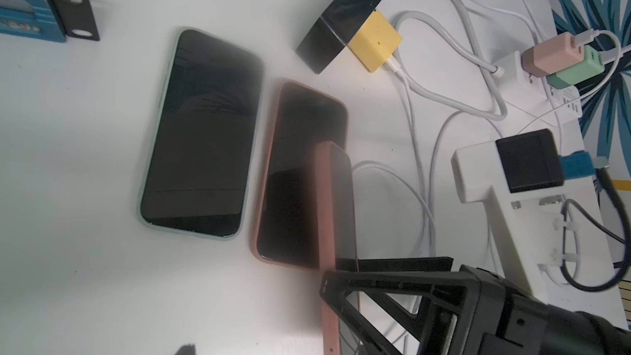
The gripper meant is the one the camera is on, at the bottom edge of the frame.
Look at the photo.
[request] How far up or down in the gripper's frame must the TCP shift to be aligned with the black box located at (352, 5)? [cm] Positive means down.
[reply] -11.6
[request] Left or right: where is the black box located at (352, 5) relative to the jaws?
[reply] right
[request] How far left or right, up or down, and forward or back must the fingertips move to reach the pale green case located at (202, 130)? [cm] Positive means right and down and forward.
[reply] -5.4, -3.5, +14.5
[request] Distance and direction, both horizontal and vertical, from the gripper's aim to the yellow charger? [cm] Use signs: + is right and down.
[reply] +9.9, -9.1
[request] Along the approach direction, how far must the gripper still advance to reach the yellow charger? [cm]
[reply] 24.6
